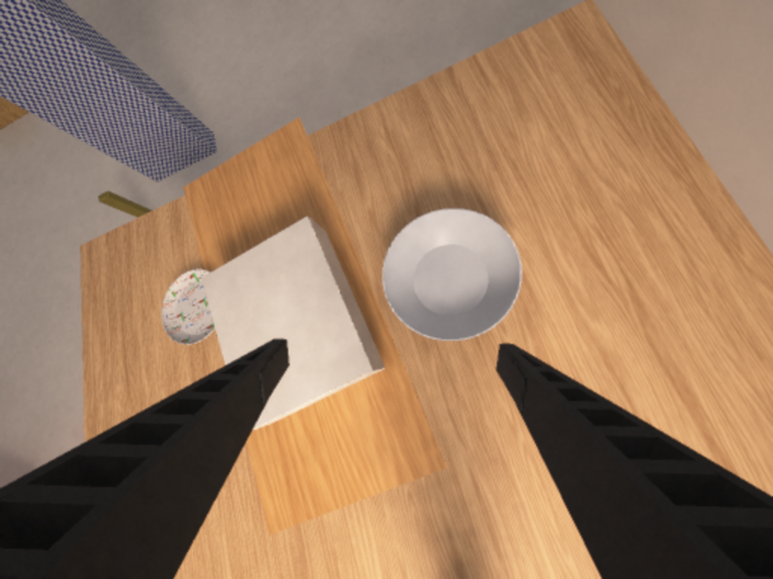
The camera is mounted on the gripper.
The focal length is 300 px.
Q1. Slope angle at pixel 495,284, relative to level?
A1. 44°

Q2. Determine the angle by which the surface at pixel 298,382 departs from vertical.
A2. 90°

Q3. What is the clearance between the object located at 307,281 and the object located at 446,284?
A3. 5.2 cm

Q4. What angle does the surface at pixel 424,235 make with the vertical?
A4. 42°

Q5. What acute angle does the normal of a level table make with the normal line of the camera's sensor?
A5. 18°

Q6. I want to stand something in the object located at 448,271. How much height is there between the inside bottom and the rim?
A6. 4.2 cm

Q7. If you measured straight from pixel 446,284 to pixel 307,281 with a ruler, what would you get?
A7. 19.9 cm

